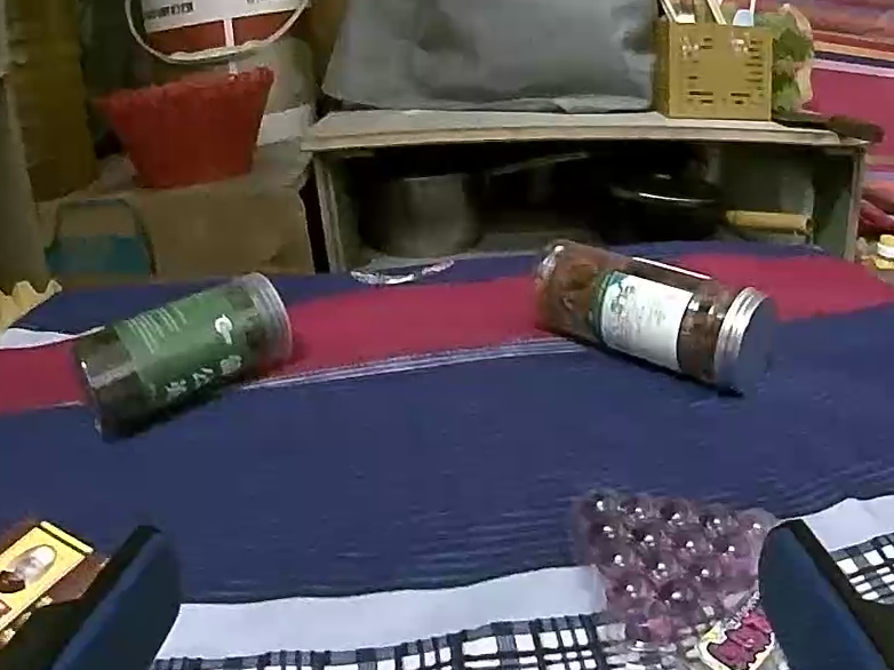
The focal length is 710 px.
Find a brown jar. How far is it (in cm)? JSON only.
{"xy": [652, 317], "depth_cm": 38.5}
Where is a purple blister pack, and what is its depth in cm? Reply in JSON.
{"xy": [678, 568], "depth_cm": 24.9}
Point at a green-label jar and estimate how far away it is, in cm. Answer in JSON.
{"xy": [183, 351], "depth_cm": 37.5}
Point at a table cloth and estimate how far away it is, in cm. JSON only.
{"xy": [421, 477], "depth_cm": 32.8}
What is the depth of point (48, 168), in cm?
80.9
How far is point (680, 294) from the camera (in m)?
0.379
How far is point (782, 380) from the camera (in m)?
0.380
